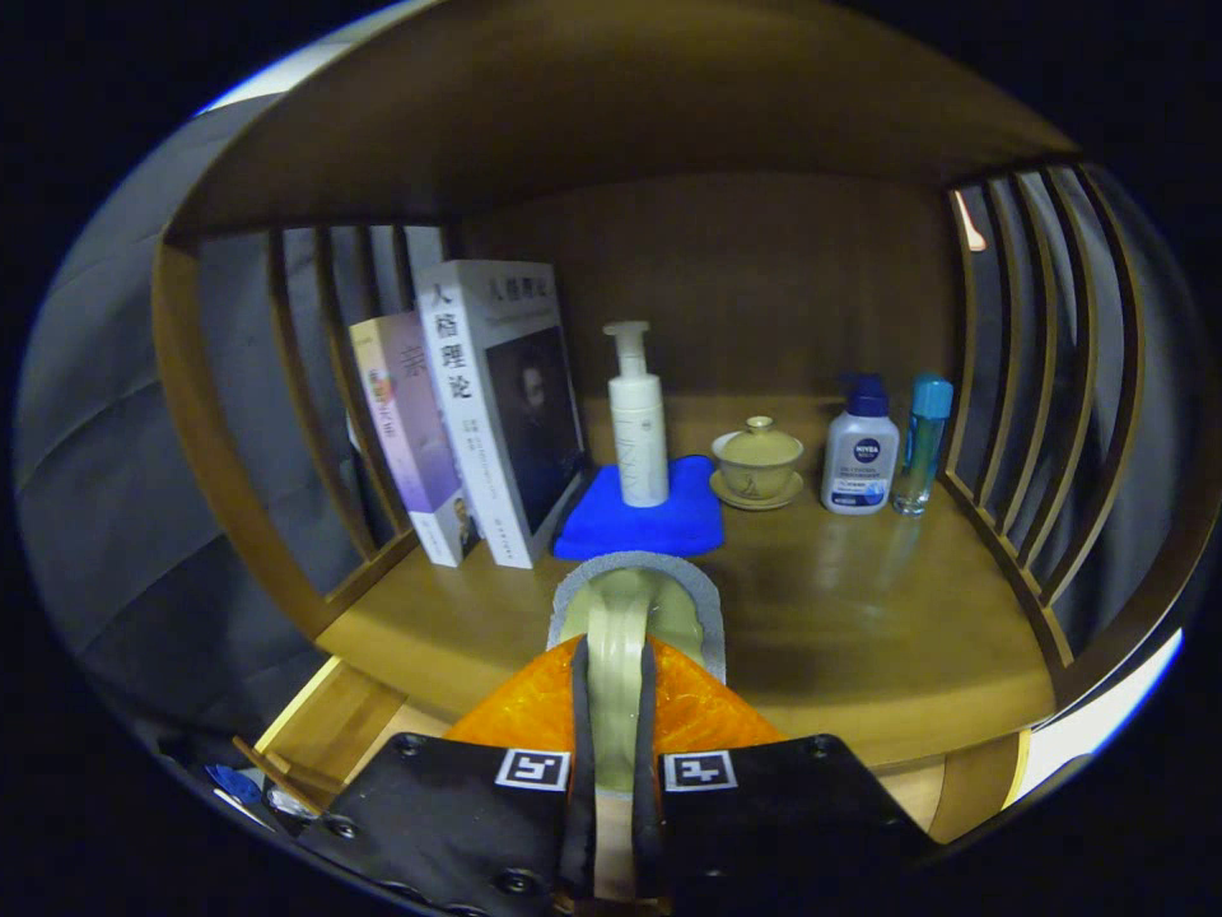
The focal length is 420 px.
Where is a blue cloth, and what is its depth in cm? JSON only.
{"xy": [674, 530], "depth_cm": 32.2}
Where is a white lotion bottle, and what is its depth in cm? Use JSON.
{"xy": [634, 386], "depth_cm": 32.5}
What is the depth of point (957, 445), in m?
0.328
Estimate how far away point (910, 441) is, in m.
0.298
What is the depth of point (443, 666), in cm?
23.4
